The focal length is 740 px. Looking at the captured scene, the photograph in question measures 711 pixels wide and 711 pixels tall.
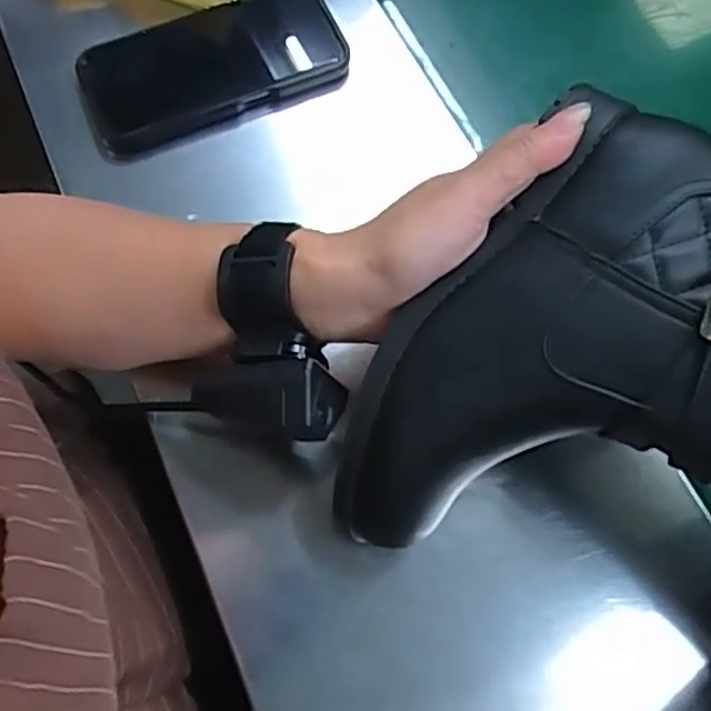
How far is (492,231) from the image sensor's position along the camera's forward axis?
317 millimetres

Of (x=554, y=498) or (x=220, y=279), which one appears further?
(x=554, y=498)

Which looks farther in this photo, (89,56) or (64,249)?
(89,56)

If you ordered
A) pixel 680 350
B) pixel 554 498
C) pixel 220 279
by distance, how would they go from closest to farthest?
pixel 680 350 → pixel 220 279 → pixel 554 498

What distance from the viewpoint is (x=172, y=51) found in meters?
0.47

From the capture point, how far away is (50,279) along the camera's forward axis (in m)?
0.36

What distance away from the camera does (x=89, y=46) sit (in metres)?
0.47

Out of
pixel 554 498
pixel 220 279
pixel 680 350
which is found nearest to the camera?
pixel 680 350

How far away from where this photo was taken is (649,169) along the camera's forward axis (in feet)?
1.00

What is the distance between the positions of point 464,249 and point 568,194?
49 mm

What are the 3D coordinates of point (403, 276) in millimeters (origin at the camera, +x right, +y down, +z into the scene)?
(20, -34, 305)

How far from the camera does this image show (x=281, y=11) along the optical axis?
0.47 metres

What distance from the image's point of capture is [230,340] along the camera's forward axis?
0.35 meters

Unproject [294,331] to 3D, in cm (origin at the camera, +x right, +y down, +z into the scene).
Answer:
(-2.7, -1.1, 33.0)

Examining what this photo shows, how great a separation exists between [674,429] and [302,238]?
0.557 feet

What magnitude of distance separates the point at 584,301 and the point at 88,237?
236 millimetres

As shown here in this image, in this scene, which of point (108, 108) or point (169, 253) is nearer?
point (169, 253)

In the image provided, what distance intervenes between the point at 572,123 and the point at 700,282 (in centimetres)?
8.1

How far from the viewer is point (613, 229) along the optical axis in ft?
0.98

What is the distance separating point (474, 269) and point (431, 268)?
2.1 centimetres

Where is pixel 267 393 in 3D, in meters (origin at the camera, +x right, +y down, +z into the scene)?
(-0.041, 0.017, 0.337)

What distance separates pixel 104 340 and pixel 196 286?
0.06 metres

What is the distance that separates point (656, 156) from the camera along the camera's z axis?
12.11 inches
